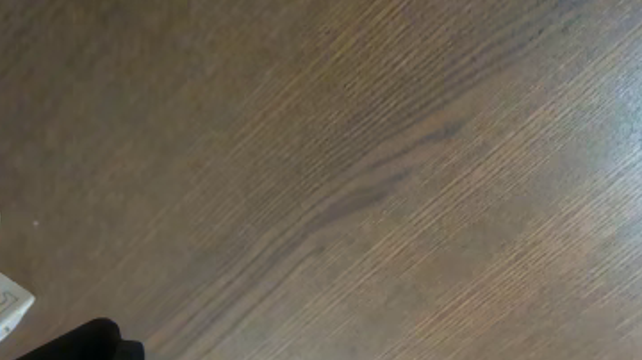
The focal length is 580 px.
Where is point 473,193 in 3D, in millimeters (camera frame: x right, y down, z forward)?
(79, 7, 290)

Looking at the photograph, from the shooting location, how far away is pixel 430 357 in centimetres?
32.4

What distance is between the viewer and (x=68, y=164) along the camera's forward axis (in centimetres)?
31.6

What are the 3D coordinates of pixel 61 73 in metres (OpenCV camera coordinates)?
(-0.125, -0.052, 0.301)

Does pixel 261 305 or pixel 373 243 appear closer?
pixel 373 243

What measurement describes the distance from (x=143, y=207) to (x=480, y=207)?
0.573 ft

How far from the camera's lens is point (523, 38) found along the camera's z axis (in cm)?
26.2

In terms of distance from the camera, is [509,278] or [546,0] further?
[509,278]

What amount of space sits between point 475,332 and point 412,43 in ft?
0.529

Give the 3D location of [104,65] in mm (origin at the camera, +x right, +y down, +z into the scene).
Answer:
(-103, -56, 297)

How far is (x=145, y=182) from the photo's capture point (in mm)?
314

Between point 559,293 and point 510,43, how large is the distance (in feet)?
0.451

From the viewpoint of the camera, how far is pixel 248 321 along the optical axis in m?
0.332

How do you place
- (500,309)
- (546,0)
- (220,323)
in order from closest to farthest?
(546,0) → (500,309) → (220,323)

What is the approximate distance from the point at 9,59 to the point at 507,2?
9.52 inches

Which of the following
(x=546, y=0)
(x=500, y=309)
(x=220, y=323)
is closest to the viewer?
(x=546, y=0)

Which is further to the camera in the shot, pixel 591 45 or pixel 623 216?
pixel 623 216

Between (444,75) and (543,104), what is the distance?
2.00 inches

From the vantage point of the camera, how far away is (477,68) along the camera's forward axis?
27.0cm

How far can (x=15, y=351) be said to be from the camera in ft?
1.177

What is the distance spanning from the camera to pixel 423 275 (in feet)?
1.012

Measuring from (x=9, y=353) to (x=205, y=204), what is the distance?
0.491ft

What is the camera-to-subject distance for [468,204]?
0.292 metres
